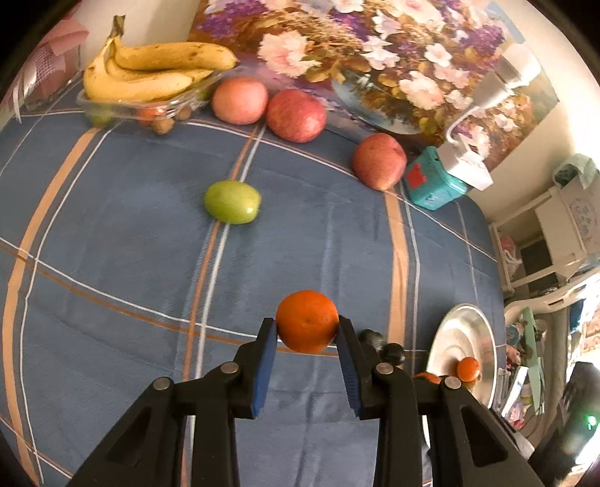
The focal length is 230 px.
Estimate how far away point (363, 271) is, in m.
0.243
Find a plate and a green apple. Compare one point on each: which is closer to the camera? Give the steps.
Plate: at (465, 329), depth ≈ 29.2 cm
Green apple: at (232, 201), depth ≈ 18.2 cm
Comparison: 18.2 < 29.2
Closer: green apple
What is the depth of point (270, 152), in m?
0.249
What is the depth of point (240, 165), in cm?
22.7
